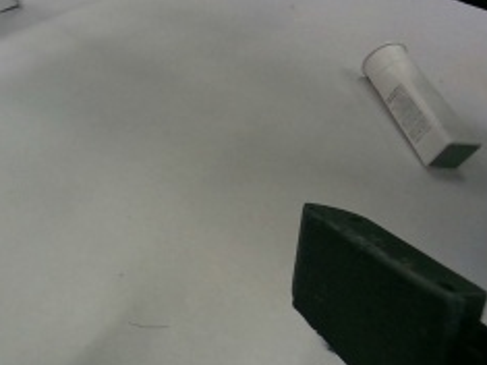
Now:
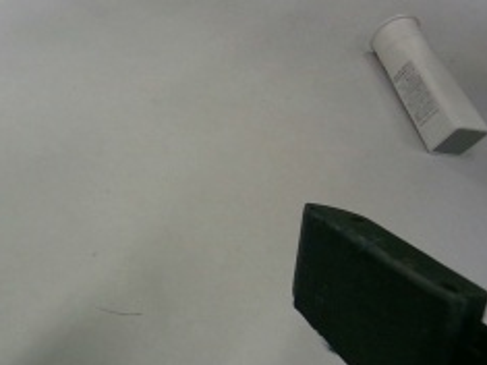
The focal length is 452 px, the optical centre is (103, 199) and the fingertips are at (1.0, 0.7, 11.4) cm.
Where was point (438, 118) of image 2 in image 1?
[431, 134]
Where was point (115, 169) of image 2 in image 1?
[129, 192]
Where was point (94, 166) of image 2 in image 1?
[110, 190]
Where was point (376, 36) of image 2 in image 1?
[367, 62]
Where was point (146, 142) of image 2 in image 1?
[156, 166]
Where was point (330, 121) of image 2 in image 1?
[329, 142]
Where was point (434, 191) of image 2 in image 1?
[433, 203]
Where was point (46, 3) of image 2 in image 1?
[60, 47]
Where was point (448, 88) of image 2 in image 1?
[438, 107]
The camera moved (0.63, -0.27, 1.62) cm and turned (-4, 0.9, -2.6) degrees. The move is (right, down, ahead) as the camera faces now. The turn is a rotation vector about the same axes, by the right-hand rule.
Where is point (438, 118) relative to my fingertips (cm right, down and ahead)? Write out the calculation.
Same point in image 1: (431, 134)
Lens distortion: small
With the camera's turn undone = (431, 134) rotated by (4, -0.9, 2.6) degrees = (427, 117)
Disparity in x = 427 - 438 = -11 px
Pixels from centre = 427 - 103 = 324 px
Depth = (focal length * move right - pixels from centre * move ahead) / disparity = (452 * 0.63 - 324 * 1.62) / (-11) = (284.76 - 524.88) / (-11) = -240.12 / (-11) = 21.8 cm
Right of the camera ~ 16.4 cm
Down from the camera ~ -4.0 cm
Offset = (right, down, depth) - fingertips = (16.4, -4.0, 21.8) - (1.0, 0.7, 11.4) = (15.4, -4.7, 10.4) cm
Between the fingers? no
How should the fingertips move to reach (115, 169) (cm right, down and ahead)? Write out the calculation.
Same point in image 1: (129, 192)
Lens distortion: small
With the camera's turn undone = (129, 192) rotated by (4, -0.9, 2.6) degrees = (123, 161)
Disparity in x = 123 - 115 = 8 px, too small to triangulate
Estimated depth ~ 18.9 cm
Right of the camera = (x - centre x) * depth / focal length = (115 - 103) * 18.9 / 452 = 0.5 cm
Down from the camera = (y - centre y) * depth / focal length = (169 - 199) * 18.9 / 452 = -1.3 cm
Offset = (right, down, depth) - fingertips = (0.5, -1.3, 18.9) - (1.0, 0.7, 11.4) = (-0.5, -2.0, 7.5) cm
Between the fingers? no
